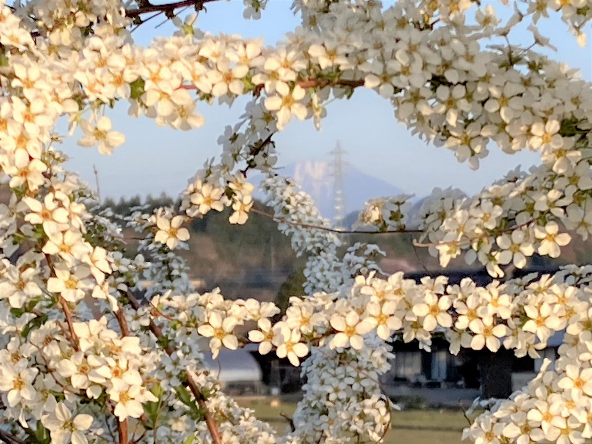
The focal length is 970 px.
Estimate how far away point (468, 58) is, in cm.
37.2
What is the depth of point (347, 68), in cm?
36.8
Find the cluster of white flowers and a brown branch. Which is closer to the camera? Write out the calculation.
Cluster of white flowers: pixel (386, 213), depth ≈ 45.9 cm
Brown branch: pixel (70, 322), depth ≈ 37.6 cm
Compare the depths: 37.6 < 45.9
Closer: brown branch
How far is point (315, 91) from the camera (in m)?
0.374
